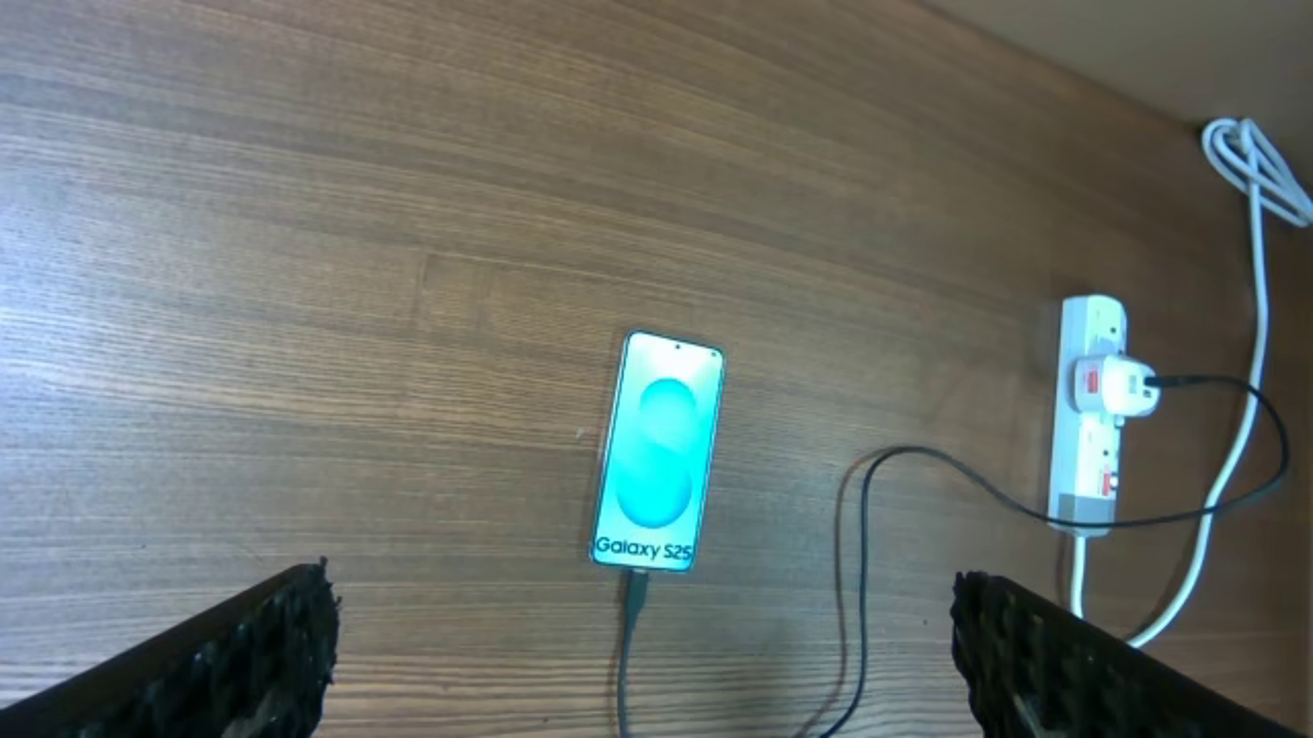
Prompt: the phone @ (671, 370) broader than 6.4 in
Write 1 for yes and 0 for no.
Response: 0

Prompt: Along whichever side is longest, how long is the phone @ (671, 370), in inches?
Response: roughly 5.7 in

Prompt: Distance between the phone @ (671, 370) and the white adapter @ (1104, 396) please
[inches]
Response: roughly 14.4 in

